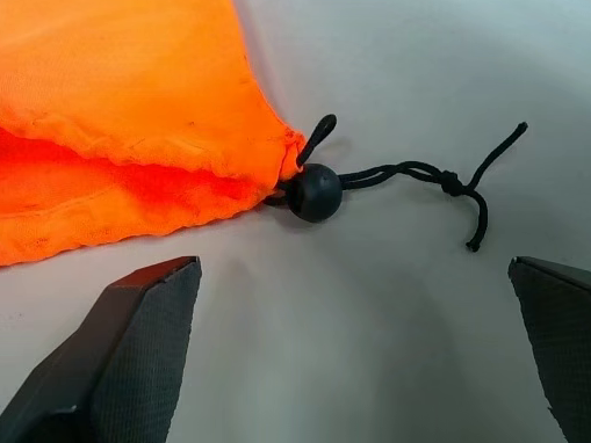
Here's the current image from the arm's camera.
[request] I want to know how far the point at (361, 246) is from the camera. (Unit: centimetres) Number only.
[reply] 13
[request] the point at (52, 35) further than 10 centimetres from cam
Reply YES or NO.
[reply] YES
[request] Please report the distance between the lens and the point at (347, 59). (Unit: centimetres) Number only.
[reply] 18
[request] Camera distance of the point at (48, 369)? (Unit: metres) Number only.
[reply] 0.06
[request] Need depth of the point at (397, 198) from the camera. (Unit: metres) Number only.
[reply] 0.14
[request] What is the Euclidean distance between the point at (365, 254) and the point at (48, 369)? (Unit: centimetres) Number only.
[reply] 8
